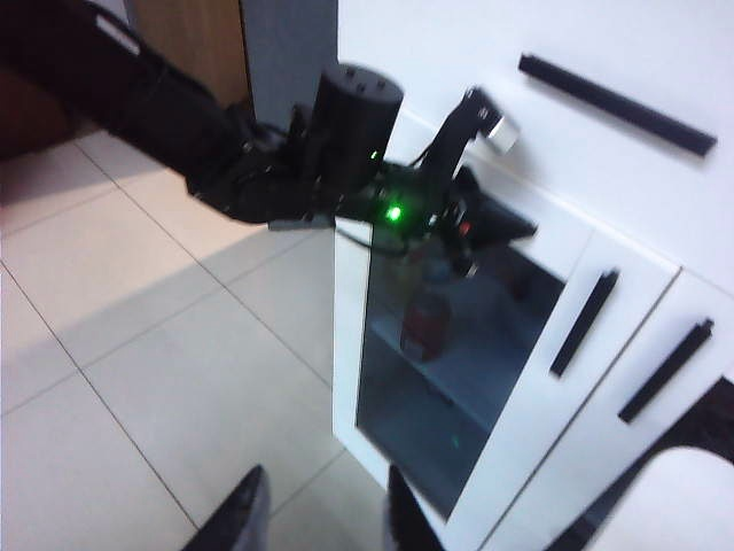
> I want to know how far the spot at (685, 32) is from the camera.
0.322 metres
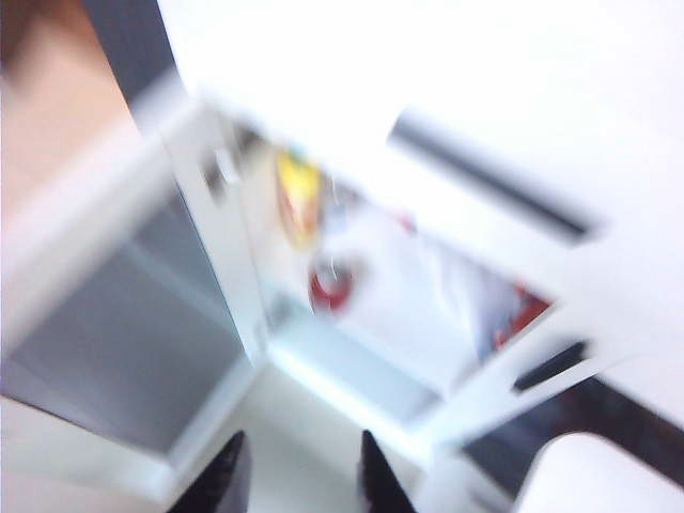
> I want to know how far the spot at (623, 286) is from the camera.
0.332 metres
